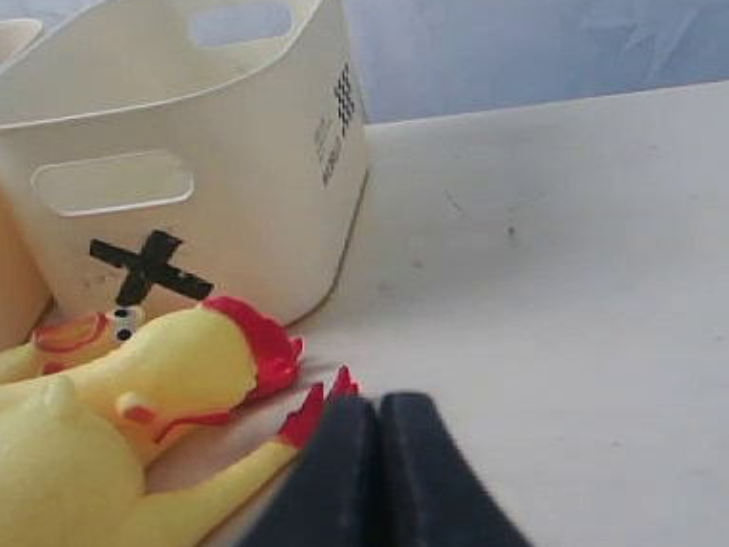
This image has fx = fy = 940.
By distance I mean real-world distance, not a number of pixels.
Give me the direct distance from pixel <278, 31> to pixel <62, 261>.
Pixel <62, 261> lies at a distance from pixel <278, 31> of about 28.8 cm.
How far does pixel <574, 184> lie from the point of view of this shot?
Along the camera's viewing axis, pixel <574, 184> is 56.2 cm out.
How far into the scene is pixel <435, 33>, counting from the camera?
The range from the camera to pixel <435, 33> is 79.1 cm.
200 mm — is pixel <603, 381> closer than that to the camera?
No
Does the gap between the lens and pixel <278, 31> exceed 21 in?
Yes
